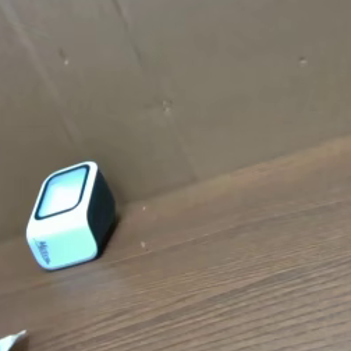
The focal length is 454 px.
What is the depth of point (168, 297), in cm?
44.0
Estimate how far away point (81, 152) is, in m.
0.672
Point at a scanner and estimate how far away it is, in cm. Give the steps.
Pixel: (70, 216)
Endpoints: (26, 231), (114, 202)
Size in pixels = √((114 − 26)² + (231 − 202)²) = 93 px
Actual size ≈ 11.7 cm
Distance = focal length × actual size ÷ size in pixels = 454 × 11.7 ÷ 93 = 57.1 cm
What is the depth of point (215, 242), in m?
0.498
